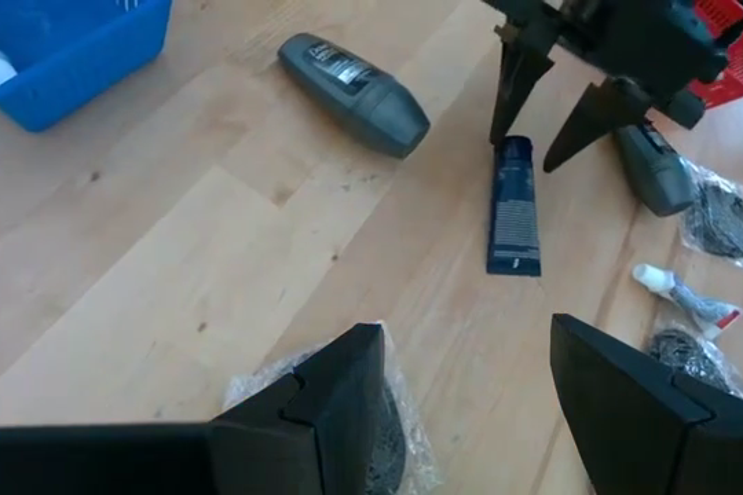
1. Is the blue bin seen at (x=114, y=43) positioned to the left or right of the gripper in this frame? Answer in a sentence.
To reach the blue bin seen at (x=114, y=43), the hand has to go left.
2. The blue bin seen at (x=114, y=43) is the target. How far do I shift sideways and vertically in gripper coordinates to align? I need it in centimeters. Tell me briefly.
It's 16.9cm left and 7.9cm up.
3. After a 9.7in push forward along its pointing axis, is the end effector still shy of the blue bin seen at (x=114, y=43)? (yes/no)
no
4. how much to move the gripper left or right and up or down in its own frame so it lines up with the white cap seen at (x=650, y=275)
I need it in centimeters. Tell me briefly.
Move the gripper 17.3cm right and 8.6cm down.
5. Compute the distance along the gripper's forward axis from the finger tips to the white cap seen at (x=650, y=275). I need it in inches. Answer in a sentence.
Ignoring sideways offset, the white cap seen at (x=650, y=275) is ahead of the fingertips along the gripper's pointing direction by 9.3in.
